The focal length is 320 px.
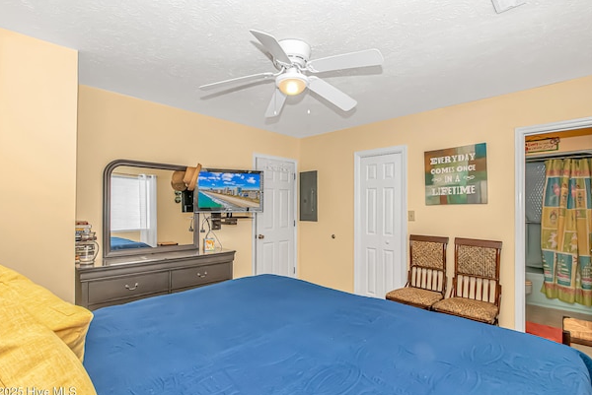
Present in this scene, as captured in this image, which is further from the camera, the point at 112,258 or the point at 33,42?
the point at 112,258

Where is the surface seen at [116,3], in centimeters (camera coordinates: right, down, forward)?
(-98, -107, 177)

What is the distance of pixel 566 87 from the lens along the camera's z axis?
2.75 m

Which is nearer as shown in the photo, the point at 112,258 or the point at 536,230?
the point at 112,258

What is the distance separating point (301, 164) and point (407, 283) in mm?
2389

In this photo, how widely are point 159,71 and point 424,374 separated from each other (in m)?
2.77

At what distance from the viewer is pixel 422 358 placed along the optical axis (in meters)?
1.31

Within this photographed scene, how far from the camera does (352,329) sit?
162 centimetres

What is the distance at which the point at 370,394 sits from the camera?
1.08 meters

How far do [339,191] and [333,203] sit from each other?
0.20 metres

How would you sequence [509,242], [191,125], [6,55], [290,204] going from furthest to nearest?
[290,204] → [191,125] → [509,242] → [6,55]

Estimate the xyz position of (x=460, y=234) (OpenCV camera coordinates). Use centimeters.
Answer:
(178, 41, 339)

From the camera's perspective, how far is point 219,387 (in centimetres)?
112

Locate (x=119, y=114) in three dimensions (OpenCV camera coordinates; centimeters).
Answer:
(-177, -83, 323)

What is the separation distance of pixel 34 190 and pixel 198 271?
64.3 inches

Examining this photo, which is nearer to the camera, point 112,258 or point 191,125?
point 112,258

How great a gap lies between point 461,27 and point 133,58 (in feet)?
7.53

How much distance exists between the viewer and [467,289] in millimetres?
3253

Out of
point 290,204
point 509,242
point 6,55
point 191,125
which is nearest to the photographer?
point 6,55

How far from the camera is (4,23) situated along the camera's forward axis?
2008 millimetres

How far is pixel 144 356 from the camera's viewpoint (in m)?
1.33

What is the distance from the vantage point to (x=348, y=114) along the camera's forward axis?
3.78 m

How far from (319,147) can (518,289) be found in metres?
3.02
